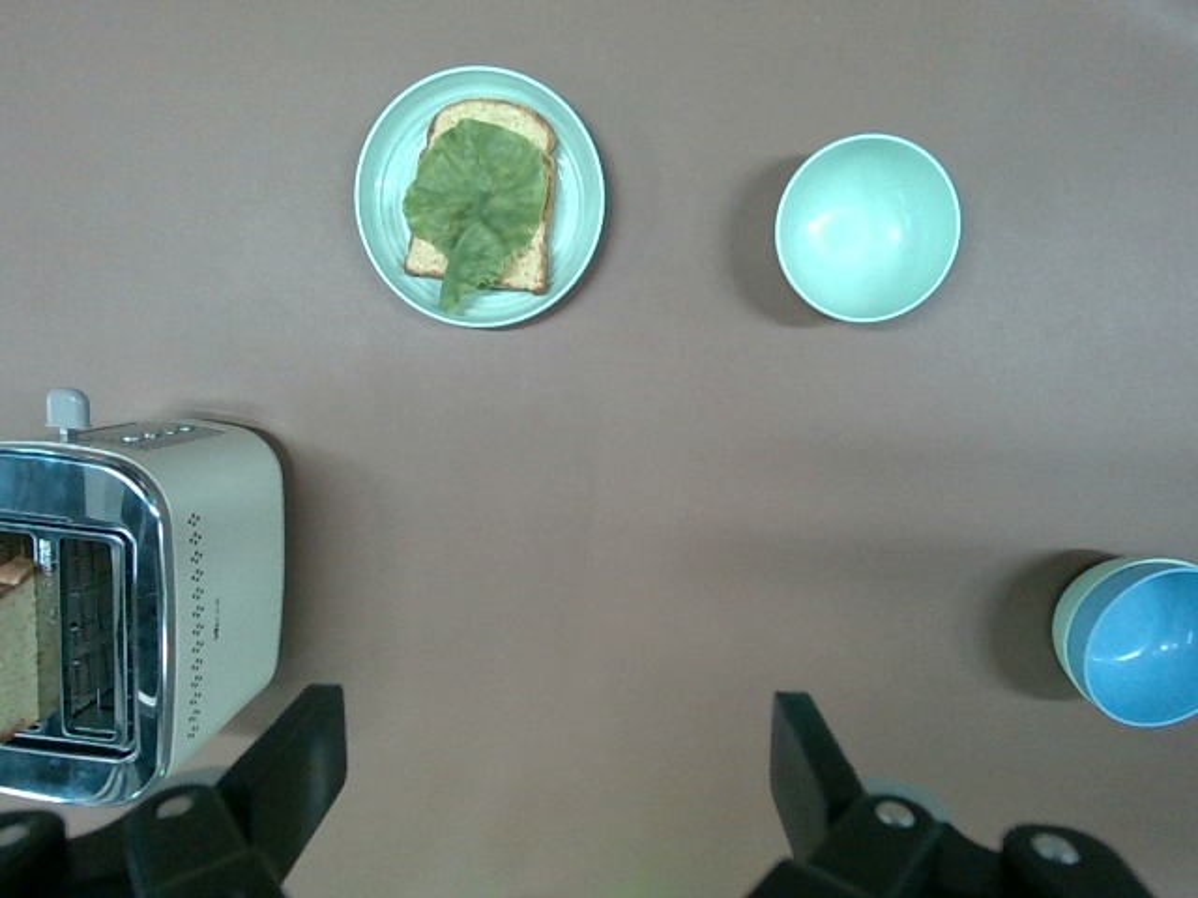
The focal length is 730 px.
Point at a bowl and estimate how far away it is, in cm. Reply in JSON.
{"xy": [867, 229], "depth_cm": 57.5}
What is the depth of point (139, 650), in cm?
47.9
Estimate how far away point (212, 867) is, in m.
0.086
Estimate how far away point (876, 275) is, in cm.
57.6
